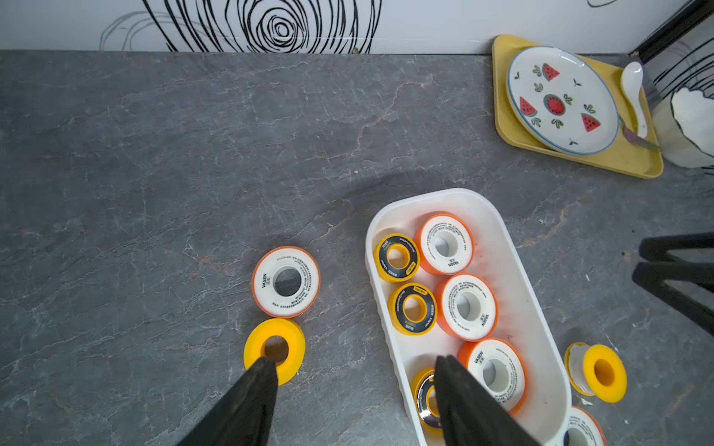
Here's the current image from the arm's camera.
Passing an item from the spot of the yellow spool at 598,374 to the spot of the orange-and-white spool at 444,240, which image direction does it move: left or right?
Left
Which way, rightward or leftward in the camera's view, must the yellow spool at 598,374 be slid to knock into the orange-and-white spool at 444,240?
Leftward
